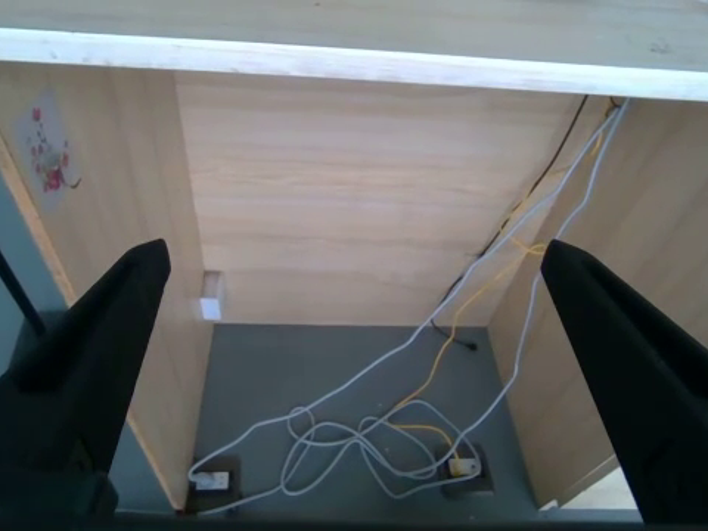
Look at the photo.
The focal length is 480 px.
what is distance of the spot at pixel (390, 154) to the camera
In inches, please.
37.1 in
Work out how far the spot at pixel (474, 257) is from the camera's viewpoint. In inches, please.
46.2 in
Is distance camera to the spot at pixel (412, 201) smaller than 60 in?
yes
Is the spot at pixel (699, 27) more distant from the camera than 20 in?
no
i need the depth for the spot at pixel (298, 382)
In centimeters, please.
120.8 cm
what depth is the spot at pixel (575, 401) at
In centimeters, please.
99.1 cm
